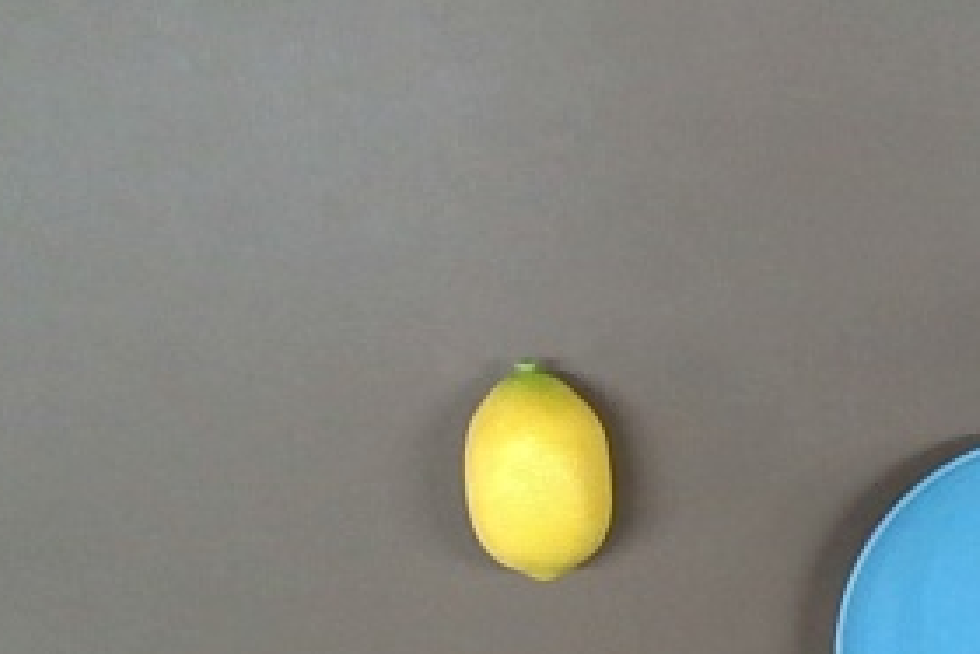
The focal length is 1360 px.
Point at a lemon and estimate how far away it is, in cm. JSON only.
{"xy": [540, 463], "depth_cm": 55.7}
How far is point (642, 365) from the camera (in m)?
0.613
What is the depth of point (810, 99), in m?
0.600
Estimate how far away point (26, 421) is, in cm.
61.5
